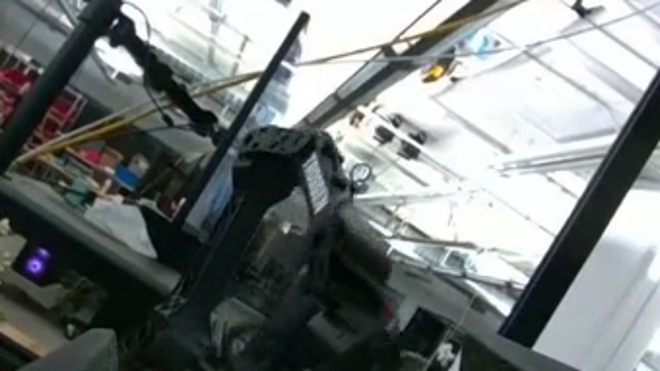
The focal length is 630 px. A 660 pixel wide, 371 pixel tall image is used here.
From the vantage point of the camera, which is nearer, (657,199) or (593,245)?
(593,245)

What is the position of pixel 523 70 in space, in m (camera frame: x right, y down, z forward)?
(1.187, -0.707, 4.263)

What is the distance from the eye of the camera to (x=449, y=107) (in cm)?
515.1

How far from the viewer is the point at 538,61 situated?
409.6 centimetres

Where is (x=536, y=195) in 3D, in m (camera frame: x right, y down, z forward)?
(1.503, 0.086, 4.948)

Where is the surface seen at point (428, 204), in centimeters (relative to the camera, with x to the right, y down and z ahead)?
(74.5, 16.3, 511.9)

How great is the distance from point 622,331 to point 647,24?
1798mm

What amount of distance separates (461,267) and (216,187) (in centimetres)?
392.5

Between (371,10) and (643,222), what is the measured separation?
2.180 m

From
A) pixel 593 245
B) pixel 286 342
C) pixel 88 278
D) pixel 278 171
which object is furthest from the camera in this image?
pixel 88 278

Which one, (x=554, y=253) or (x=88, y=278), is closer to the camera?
(x=554, y=253)

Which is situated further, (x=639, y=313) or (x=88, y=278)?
(x=639, y=313)

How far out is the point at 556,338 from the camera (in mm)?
4078

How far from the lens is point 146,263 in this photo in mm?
1163

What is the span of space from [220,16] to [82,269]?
4.196 meters

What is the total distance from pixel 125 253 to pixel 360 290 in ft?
2.458

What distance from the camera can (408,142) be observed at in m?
5.125

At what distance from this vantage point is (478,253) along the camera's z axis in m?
4.895

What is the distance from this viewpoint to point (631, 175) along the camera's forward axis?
0.839 metres

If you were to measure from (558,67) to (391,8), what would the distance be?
3.475 ft

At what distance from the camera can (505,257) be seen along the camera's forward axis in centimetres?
483.2

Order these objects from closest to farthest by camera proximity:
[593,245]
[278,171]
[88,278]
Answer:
[278,171]
[593,245]
[88,278]

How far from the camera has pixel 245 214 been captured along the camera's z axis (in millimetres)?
726
